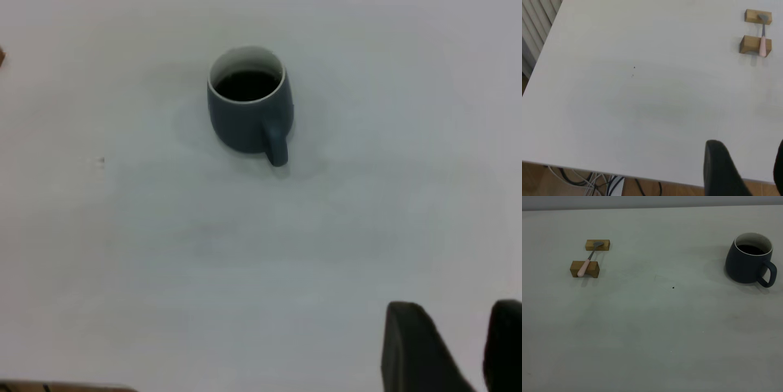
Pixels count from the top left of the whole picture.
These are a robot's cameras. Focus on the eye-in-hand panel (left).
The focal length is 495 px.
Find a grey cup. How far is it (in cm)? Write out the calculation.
Position in the image: (244, 114)
Edge pixels: (250, 47), (250, 153)
Apparent span = 153 - 47 = 106 px
True span ≈ 11.7 cm
Depth = focal length · true span / apparent span = 495 · 11.7 / 106 = 54.6 cm
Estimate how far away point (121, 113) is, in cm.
61.3
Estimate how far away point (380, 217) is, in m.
0.52
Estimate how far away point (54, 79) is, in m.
0.65
